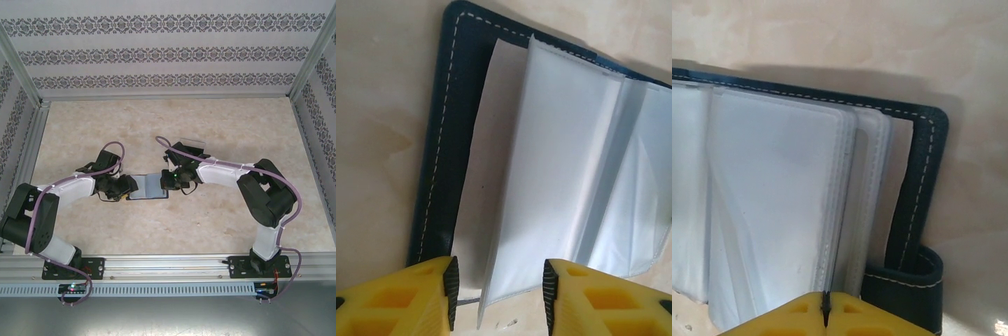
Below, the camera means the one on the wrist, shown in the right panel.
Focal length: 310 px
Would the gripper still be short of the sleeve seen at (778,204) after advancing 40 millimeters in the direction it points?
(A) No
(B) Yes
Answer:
A
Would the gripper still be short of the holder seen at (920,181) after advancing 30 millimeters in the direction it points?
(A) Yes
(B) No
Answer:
B
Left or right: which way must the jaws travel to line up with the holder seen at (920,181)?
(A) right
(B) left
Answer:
A
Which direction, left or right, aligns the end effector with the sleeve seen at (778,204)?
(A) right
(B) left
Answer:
B
